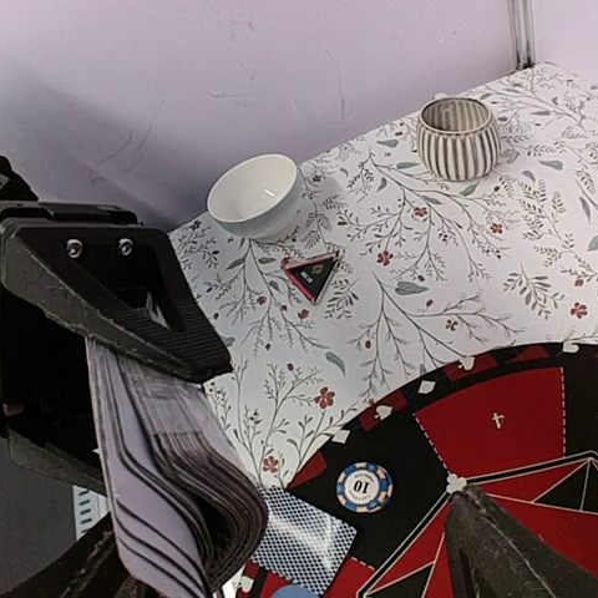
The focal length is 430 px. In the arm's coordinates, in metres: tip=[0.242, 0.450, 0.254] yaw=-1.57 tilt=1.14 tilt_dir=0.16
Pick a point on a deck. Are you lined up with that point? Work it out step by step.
Deck: at (171, 486)
Going straight down, the gripper lands at: (304, 513)
Offset right in the image ≈ -0.013 m
Offset up in the image ≈ -0.001 m
Image right, in the arm's axes = (cos(yaw), sin(yaw)) = (cos(-1.57), sin(-1.57)) = (0.001, -1.000)
Image up, in the arm's axes = (-sin(yaw), cos(yaw)) = (1.000, 0.001)
Move = offset right * image right + offset up * image up = -0.013 * (0.001, -1.000) + (-0.001) * (1.000, 0.001) = (-0.001, 0.013) m
Goal = tip + move = (0.242, 0.450) + (-0.001, 0.013) = (0.241, 0.463) m
Distance to move = sqrt((-0.001)^2 + 0.013^2) = 0.013 m
Lined up (within 0.02 m)? 0.013 < 0.02, so yes
